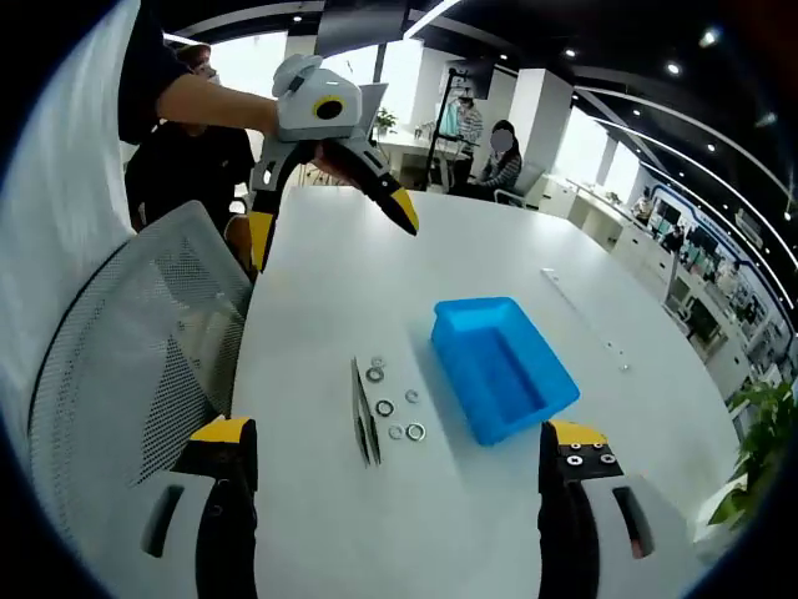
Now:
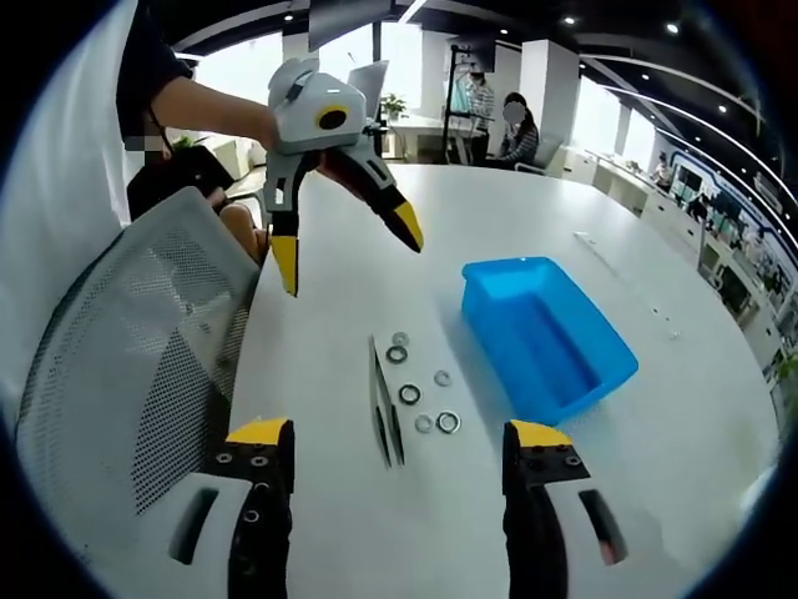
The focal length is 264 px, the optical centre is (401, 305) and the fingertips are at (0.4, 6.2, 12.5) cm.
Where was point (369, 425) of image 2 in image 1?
[352, 432]
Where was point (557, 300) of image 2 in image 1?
[515, 334]
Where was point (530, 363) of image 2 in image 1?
[485, 389]
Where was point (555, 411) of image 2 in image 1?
[502, 427]
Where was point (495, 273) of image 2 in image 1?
[462, 310]
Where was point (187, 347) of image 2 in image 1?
[187, 359]
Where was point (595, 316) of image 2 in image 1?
[545, 350]
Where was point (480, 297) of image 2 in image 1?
[448, 330]
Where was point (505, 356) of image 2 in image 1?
[465, 380]
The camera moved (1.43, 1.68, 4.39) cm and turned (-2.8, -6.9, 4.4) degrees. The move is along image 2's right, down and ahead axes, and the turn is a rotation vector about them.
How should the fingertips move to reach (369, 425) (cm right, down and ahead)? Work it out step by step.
Same point in image 1: (352, 432)
Lens distortion: too large to triangulate
Depth by eye ≈ 18.3 cm
Right of the camera ≈ -2.4 cm
Down from the camera ≈ 9.0 cm
From the fingertips = (right, down, depth) - fingertips = (-2.4, 9.0, 18.3) - (0.4, 6.2, 12.5) = (-2.8, 2.8, 5.8) cm
Is that point where the fingertips would close? no
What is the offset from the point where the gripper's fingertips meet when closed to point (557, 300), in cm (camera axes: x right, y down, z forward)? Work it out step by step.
Same point in image 1: (515, 334)
Lens distortion: too large to triangulate
Depth by eye ≈ 26.0 cm
Right of the camera ≈ 17.6 cm
Down from the camera ≈ -0.6 cm
From the fingertips = (right, down, depth) - fingertips = (17.6, -0.6, 26.0) - (0.4, 6.2, 12.5) = (17.2, -6.8, 13.5) cm
Is that point where the fingertips would close? no
